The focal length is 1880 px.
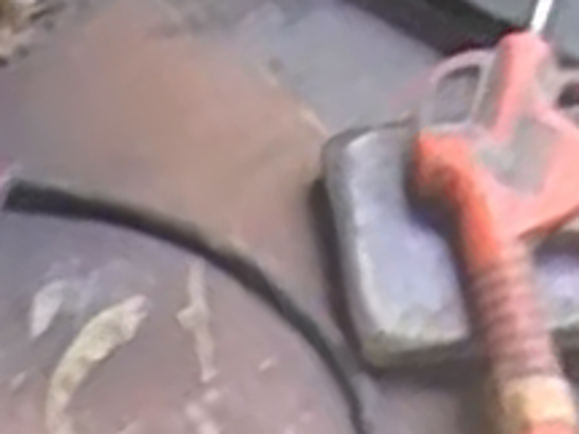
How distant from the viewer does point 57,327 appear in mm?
596

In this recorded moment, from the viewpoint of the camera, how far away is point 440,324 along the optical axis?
578 millimetres

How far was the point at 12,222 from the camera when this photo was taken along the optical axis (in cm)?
60.7

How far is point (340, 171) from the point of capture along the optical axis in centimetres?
60.4

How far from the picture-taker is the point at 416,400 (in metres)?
0.578

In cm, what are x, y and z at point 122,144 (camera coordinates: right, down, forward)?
(-5.6, -2.4, 62.3)

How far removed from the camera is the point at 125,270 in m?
0.603

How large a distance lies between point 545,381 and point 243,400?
9.6 centimetres

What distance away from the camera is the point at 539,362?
0.551 meters

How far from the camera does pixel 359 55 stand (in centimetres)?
64.2

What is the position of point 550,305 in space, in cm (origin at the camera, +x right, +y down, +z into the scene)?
(8.0, 2.7, 57.8)

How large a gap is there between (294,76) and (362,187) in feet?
0.197

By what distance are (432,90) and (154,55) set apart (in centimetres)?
10.2

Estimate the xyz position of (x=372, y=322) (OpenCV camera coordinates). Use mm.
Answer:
(26, 32, 583)

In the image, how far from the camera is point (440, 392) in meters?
0.578
